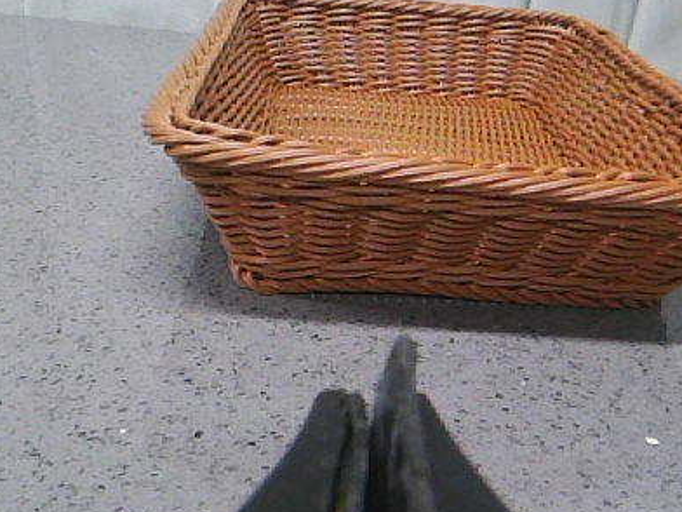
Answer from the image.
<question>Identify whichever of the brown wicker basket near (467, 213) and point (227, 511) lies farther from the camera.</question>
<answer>The brown wicker basket near (467, 213), I'd say.</answer>
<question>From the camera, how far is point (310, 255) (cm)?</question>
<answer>It's 31.2 cm away.</answer>
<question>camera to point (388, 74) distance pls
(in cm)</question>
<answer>58.0 cm or so.</answer>
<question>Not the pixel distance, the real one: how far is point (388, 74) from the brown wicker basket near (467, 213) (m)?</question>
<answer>Roughly 0.313 m.</answer>
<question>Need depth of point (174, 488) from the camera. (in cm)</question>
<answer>Estimated at 22.7 cm.</answer>
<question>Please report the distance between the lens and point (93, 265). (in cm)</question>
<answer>Roughly 33.8 cm from the viewpoint.</answer>
